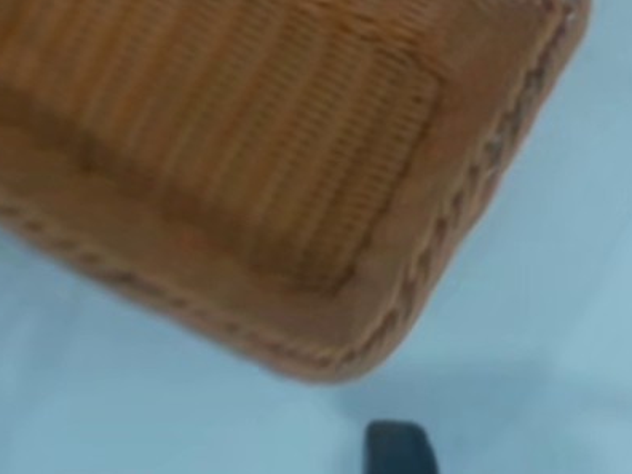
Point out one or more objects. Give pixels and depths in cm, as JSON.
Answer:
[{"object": "basket", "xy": [163, 96], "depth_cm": 45.1}]

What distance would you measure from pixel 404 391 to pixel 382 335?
3.84 inches

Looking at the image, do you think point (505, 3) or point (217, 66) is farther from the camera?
point (217, 66)

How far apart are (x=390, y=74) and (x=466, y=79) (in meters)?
0.035

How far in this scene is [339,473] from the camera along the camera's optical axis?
0.436 metres

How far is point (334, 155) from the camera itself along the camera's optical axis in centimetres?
44.5

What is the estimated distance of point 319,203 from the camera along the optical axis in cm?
44.2

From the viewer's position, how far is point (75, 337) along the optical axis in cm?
44.6

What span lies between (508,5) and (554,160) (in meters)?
0.088

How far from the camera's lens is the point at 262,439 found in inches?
17.24

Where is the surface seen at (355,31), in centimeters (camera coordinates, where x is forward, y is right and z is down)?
(45.4, 1.8, -9.6)

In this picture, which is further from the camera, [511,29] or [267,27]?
[267,27]

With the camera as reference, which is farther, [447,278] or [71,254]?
[447,278]

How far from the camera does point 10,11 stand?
459mm

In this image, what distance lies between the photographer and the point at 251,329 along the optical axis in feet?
1.171

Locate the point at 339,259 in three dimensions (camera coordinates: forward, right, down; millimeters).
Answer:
(440, 10, 10)

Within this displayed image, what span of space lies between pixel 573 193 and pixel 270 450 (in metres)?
0.181

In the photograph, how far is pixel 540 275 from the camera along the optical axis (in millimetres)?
450
